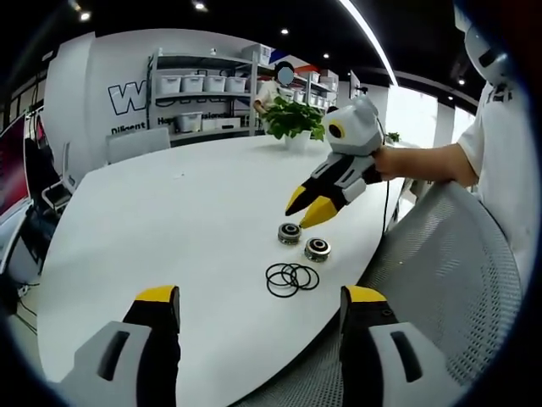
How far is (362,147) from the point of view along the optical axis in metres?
0.201

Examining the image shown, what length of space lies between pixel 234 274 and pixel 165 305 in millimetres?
171

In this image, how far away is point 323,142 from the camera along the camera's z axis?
1.358 meters

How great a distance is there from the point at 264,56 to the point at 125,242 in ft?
10.276

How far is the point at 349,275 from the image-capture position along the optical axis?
0.241 meters

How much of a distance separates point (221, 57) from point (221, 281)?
102.87 inches

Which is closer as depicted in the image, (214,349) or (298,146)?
(214,349)

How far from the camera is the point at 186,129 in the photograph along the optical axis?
206.8cm

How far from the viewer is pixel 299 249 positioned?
29.2 cm

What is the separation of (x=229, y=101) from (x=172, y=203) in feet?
9.402

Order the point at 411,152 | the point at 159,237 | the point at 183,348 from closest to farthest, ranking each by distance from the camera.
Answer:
1. the point at 183,348
2. the point at 411,152
3. the point at 159,237

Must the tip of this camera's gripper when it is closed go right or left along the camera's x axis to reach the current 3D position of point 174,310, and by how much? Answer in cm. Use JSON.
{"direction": "left", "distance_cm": 5.6}

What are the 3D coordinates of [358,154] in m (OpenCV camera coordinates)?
(0.126, -0.072, 0.219)

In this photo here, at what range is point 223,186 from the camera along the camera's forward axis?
0.495 m

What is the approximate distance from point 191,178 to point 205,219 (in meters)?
0.259

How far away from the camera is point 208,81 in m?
1.786

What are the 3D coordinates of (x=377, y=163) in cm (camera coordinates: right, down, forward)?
(16.3, -6.5, 22.6)

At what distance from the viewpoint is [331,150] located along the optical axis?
110.9cm

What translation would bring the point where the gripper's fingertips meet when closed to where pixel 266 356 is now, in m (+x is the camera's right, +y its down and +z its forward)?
(-0.005, 0.098, 0.024)

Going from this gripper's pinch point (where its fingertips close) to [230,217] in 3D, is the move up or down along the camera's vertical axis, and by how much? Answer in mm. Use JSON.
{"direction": "up", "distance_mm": 37}

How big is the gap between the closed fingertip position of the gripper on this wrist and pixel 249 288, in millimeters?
120

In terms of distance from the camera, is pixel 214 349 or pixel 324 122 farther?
pixel 324 122

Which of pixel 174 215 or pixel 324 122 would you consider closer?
pixel 324 122

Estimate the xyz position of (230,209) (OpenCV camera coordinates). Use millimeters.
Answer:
(-82, 5, 395)

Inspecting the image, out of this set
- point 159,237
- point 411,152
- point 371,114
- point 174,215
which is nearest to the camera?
point 371,114

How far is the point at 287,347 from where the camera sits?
5.92 inches

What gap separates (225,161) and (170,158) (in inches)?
12.87
